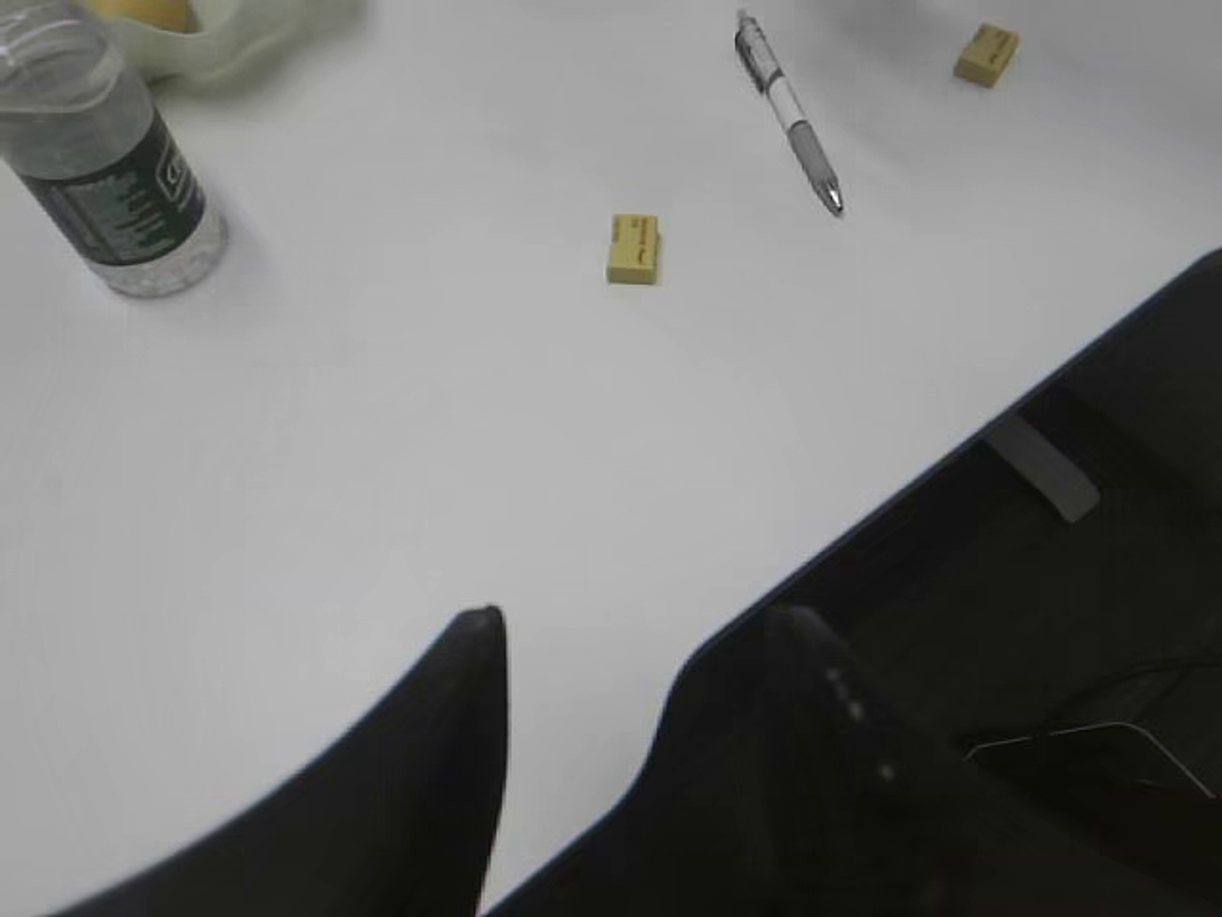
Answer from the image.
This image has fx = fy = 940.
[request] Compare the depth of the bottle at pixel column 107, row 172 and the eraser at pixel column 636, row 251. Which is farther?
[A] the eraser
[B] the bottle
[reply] [A] the eraser
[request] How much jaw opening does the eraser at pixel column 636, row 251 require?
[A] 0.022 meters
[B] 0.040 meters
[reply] [A] 0.022 meters
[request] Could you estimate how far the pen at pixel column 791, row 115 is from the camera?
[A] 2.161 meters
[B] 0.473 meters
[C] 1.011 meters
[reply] [B] 0.473 meters
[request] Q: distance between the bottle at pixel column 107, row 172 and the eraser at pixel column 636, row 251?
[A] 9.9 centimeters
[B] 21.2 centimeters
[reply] [B] 21.2 centimeters
